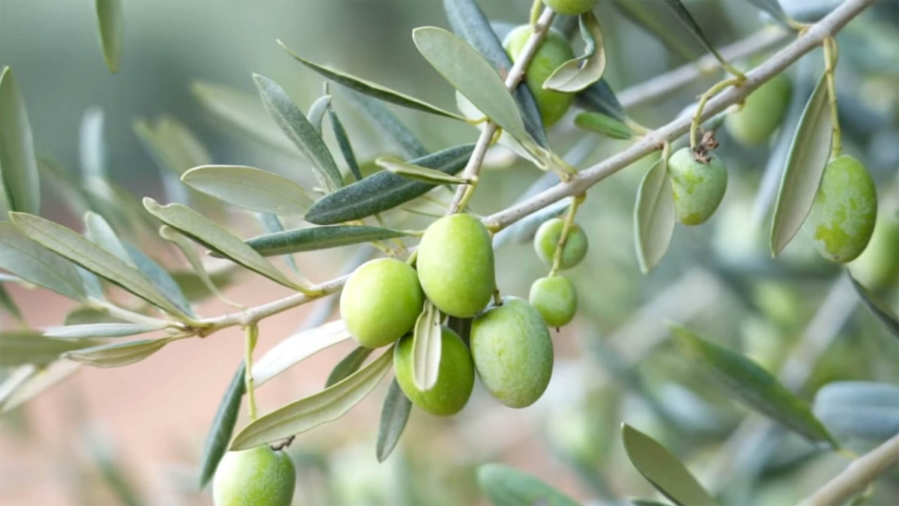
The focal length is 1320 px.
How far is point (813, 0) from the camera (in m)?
0.38
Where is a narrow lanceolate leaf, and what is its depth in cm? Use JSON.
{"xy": [371, 88], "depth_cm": 28.6}
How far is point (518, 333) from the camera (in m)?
0.27
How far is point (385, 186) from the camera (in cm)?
28.6
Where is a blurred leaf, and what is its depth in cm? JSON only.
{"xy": [803, 167], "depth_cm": 29.0}
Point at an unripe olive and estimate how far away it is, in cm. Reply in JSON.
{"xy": [512, 352], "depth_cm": 26.5}
